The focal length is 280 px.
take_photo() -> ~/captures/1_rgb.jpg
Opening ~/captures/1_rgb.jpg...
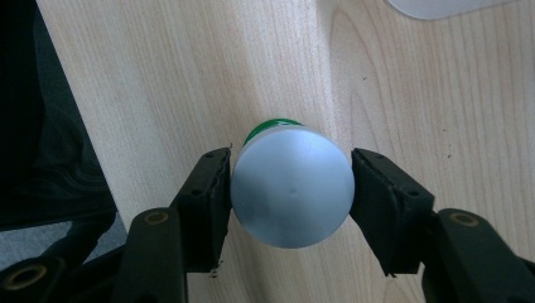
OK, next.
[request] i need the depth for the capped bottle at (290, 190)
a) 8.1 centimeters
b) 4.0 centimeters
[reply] a
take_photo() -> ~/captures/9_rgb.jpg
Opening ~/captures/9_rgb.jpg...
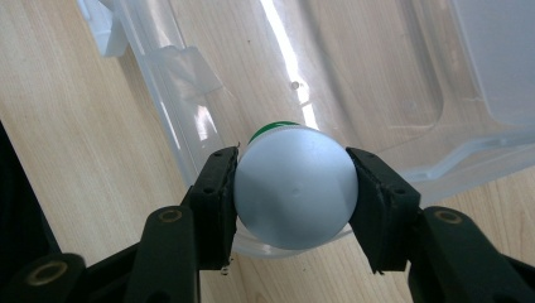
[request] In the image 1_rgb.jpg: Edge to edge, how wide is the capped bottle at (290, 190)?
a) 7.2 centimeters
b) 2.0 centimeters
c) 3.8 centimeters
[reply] c
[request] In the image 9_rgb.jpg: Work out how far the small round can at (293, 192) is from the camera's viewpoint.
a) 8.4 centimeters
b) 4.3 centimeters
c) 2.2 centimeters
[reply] a
